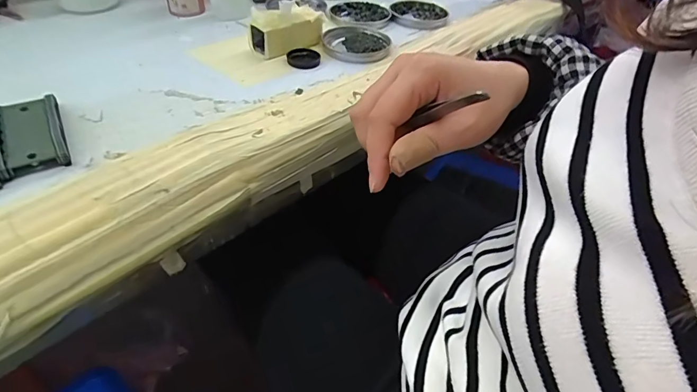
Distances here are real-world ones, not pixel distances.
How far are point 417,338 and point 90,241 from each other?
0.786 feet

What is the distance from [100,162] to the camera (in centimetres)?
31.7

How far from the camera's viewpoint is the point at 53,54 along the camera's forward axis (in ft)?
1.488

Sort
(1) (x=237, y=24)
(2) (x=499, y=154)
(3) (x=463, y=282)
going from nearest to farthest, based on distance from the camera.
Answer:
(2) (x=499, y=154)
(3) (x=463, y=282)
(1) (x=237, y=24)

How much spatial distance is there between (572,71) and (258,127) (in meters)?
0.239

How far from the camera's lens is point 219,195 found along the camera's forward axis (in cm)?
31.0

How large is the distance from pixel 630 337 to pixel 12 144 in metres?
0.382

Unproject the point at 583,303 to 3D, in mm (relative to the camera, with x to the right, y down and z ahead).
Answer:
(85, 39, 153)

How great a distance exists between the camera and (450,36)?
52.2cm

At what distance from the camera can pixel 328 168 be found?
41.1 cm

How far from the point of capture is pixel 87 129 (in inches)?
13.64

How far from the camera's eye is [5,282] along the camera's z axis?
0.782 feet

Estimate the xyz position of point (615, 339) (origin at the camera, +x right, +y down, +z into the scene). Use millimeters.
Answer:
(88, 47, 140)

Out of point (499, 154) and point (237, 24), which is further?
point (237, 24)

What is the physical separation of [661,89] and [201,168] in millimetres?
277

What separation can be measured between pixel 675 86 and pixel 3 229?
0.363 m

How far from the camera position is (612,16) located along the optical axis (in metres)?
0.782

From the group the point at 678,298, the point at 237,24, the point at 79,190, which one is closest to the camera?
the point at 678,298

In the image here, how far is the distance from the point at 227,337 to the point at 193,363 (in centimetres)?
5.9

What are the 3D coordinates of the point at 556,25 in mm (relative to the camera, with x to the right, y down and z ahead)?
(323, -265, 658)

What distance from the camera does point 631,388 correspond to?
0.131 meters

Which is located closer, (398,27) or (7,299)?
(7,299)

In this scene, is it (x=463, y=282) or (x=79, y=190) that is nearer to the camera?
(x=79, y=190)
